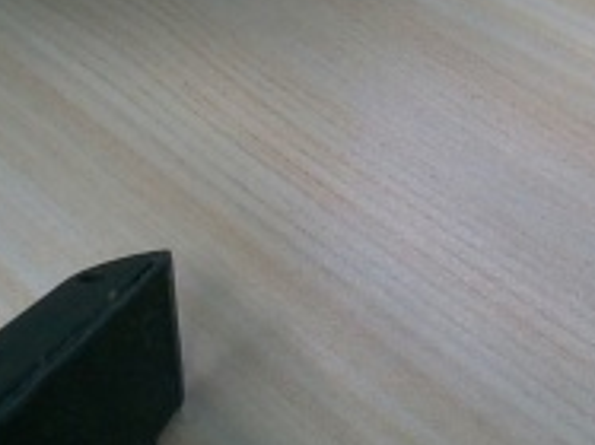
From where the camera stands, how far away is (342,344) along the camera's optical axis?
111mm

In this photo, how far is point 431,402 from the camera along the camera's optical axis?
10.4 centimetres

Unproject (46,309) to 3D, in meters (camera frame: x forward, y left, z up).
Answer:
(0.077, 0.025, -0.009)

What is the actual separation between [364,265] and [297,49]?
0.048 m

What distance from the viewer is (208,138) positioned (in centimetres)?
13.3

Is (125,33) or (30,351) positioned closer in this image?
(30,351)

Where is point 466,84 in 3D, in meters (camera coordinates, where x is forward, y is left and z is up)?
(0.128, -0.032, 0.026)

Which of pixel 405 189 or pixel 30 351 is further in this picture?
pixel 405 189

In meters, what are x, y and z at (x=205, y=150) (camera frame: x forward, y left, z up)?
(0.132, 0.016, 0.013)

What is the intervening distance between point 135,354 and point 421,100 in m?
0.073

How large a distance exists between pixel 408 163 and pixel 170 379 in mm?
57

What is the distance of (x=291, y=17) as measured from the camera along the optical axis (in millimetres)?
143

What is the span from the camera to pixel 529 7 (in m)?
0.134

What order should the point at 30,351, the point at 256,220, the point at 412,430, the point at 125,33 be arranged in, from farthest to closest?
the point at 125,33 > the point at 256,220 > the point at 412,430 > the point at 30,351

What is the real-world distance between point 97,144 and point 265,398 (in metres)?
0.059

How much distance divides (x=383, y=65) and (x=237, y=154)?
0.033 m

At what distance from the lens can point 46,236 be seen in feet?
0.426

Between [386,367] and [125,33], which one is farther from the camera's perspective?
[125,33]

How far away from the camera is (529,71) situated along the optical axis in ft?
0.417

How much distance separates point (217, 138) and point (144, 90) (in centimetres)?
1.9

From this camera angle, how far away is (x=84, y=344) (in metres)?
0.071

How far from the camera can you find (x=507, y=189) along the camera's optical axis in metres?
0.117

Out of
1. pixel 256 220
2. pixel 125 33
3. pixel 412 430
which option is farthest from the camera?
pixel 125 33
